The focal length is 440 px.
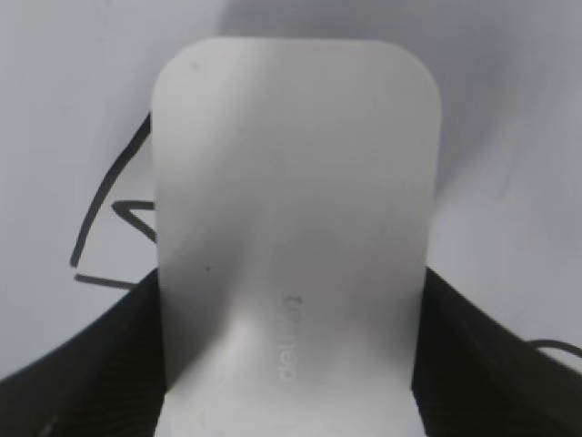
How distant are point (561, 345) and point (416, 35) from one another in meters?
0.130

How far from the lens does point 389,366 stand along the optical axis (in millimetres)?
105

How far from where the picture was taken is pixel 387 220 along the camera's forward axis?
97mm

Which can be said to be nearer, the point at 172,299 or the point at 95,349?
the point at 95,349

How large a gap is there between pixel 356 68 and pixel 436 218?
0.086 meters

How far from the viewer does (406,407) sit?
0.108 meters

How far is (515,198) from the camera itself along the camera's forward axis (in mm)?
158

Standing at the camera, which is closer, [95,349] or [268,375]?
[95,349]

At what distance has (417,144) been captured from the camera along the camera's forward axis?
0.307ft

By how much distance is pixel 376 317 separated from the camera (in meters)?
0.102

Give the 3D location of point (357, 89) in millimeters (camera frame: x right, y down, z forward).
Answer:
(13, -23, 91)

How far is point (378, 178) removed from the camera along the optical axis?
0.311 ft

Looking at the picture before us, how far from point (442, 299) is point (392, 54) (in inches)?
2.09

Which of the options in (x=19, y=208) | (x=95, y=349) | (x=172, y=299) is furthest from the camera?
(x=19, y=208)

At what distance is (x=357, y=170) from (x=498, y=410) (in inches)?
1.95

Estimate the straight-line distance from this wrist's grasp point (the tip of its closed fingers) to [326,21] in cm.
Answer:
8.6

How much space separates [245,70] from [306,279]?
4.6cm

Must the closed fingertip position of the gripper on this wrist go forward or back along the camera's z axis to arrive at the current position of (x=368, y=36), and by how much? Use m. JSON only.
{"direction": "forward", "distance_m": 0.022}

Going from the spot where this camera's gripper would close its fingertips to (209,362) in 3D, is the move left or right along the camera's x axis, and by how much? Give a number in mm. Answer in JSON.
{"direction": "left", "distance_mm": 18}

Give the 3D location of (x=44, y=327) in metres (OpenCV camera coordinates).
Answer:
(-0.095, 0.048, 0.171)

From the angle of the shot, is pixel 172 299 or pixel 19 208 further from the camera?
pixel 19 208

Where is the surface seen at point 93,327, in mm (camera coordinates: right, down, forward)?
(-38, 24, 86)

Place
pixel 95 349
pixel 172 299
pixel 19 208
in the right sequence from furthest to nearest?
pixel 19 208
pixel 172 299
pixel 95 349

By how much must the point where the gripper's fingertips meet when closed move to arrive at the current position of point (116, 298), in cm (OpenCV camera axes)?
(-6.4, 1.0, 4.4)

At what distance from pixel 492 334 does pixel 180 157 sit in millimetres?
71

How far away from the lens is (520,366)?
7.5 centimetres

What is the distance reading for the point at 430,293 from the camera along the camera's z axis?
101mm
